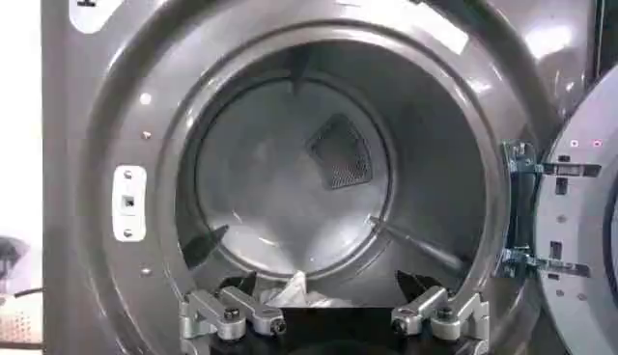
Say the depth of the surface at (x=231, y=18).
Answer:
15.9 cm
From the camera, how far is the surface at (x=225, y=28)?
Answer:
16.0 cm
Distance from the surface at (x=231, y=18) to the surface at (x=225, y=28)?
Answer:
0.6 cm
